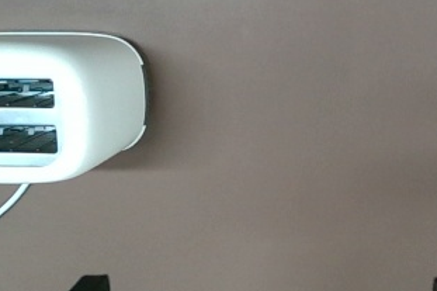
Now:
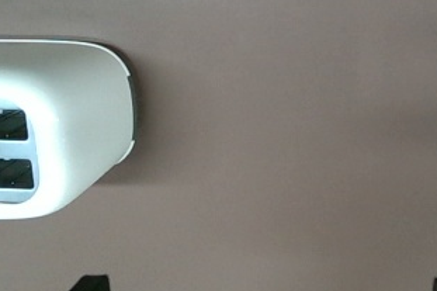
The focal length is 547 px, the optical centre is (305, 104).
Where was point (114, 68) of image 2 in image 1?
[130, 55]
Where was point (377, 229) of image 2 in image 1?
[371, 211]
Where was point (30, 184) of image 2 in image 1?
[53, 150]
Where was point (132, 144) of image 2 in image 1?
[144, 129]
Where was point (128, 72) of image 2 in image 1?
[142, 61]
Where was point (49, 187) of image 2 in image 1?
[71, 153]
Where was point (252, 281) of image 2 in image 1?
[253, 264]
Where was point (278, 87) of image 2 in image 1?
[279, 76]
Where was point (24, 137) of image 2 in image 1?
[51, 105]
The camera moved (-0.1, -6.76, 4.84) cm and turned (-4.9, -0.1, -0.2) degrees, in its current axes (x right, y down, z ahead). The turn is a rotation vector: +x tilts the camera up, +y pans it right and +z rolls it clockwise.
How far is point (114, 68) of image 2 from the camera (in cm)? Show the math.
Match in image 1: (130, 55)
Lens distortion: small
Without the rotation = (130, 55) rotated by (4.9, 0.1, 0.2) degrees = (129, 7)
Parallax in y = 7 − 68 = -61 px
Pixels from centre = 7 − 104 = -97 px
Depth = (focal length × move down − pixels from centre × move ahead) / parallax = (547 × (-6.76) − (-97) × 4.84) / (-61) = (-3697.72 − (-469.48)) / (-61) = -3228.24 / (-61) = 52.9 cm
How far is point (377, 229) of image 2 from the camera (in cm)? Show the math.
Match in image 1: (371, 211)
Lens distortion: small
Without the rotation = (371, 211) rotated by (4.9, 0.1, 0.2) degrees = (371, 163)
Parallax in y = 163 − 229 = -66 px
Pixels from centre = 163 − 104 = 59 px
Depth = (focal length × move down − pixels from centre × move ahead) / parallax = (547 × (-6.76) − 59 × 4.84) / (-66) = (-3697.72 − 285.56) / (-66) = -3983.28 / (-66) = 60.4 cm
